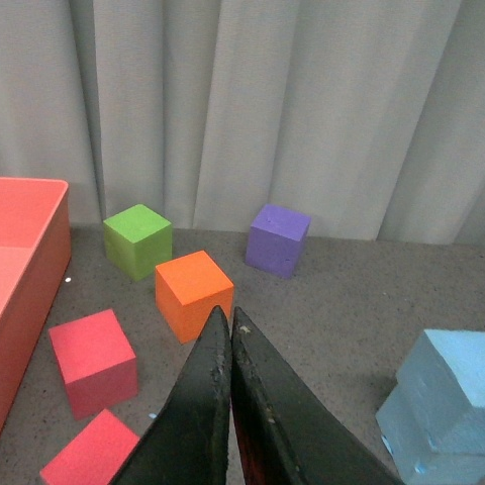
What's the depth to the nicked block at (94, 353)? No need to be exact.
33 cm
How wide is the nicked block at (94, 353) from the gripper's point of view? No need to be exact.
6 cm
